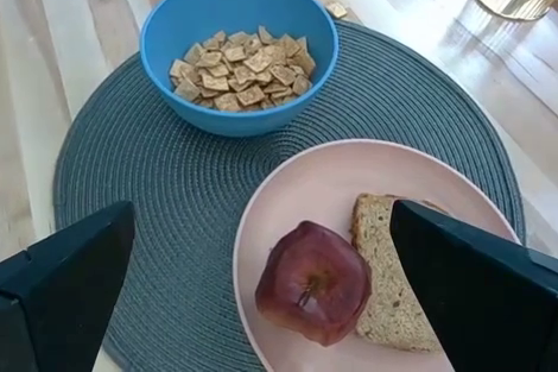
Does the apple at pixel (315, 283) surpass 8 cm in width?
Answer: Nope.
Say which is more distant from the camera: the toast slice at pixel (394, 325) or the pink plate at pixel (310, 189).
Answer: The pink plate.
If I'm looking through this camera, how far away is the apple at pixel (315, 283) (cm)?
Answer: Approximately 19.9 cm.
